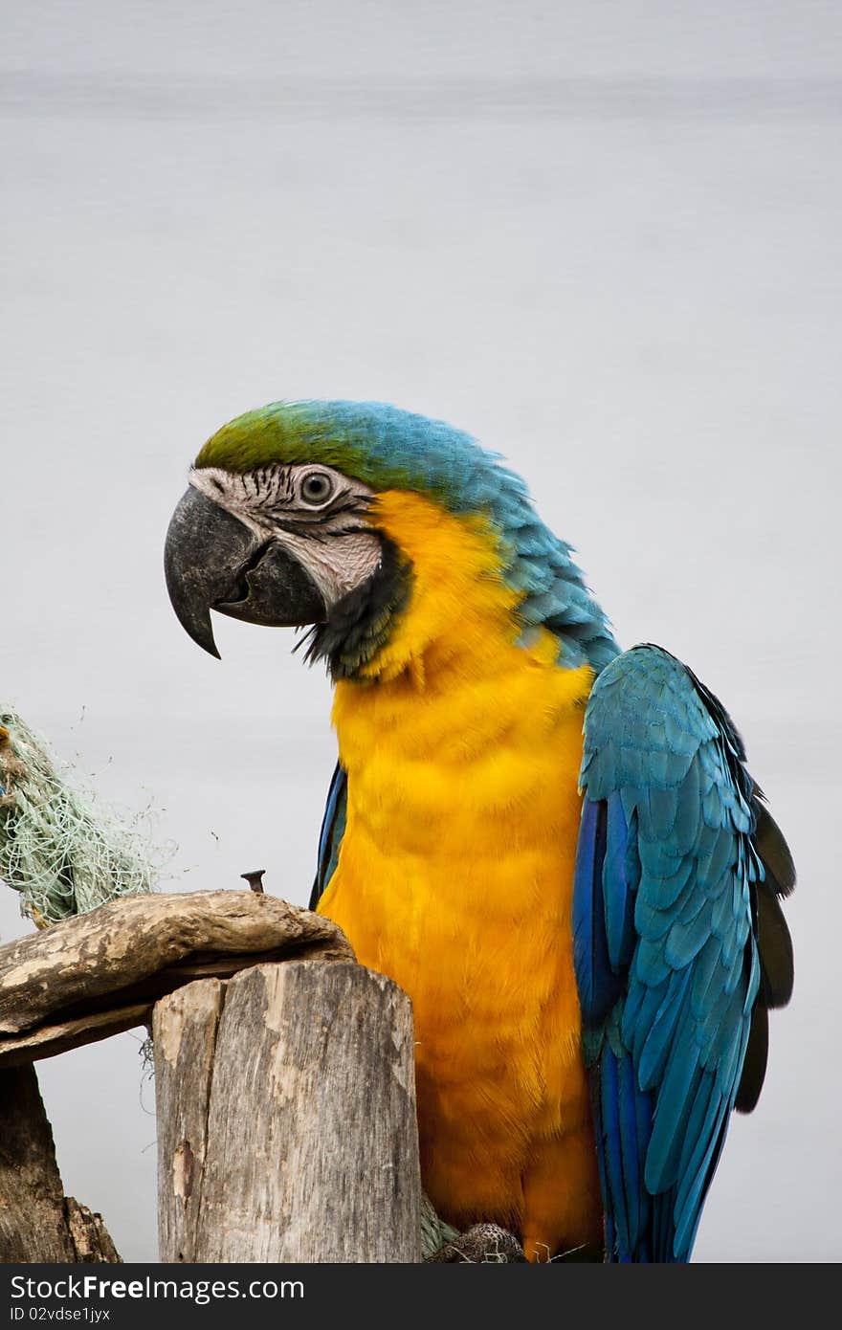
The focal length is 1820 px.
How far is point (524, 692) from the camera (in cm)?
67.1
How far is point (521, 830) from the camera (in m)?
0.663
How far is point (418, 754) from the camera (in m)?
0.670
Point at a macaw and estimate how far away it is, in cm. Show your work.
Position in the image: (511, 821)
Edges: (318, 402), (691, 1247)
Size in the image = sqrt((691 - 318)^2 + (1247 - 402)^2) = 924 px
True size ≈ 34.0 cm
Distance = focal length * true size / size in the image = 1820 * 34.0 / 924 = 67.0 cm
